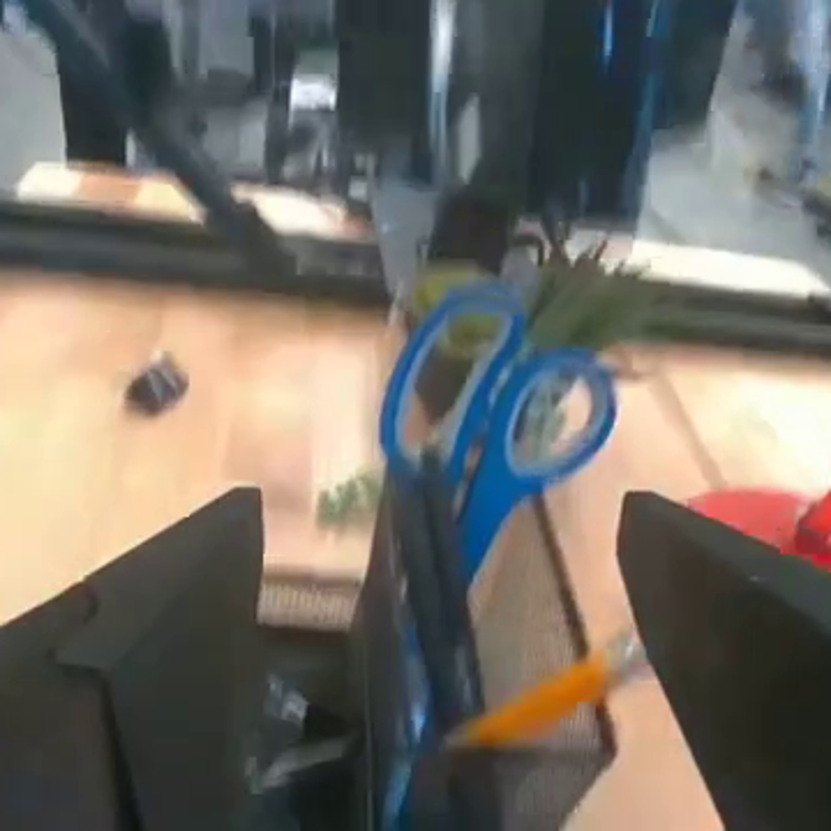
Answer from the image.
**How far is the scissors at (508, 372) from the end of the gripper fingers?**
15.7 centimeters

**Where does the orange pencil at (575, 689) sit relative to the end effector, in its frame, along all three axes?**
3.1 centimeters to the right, 4.9 centimeters down, 2.6 centimeters forward

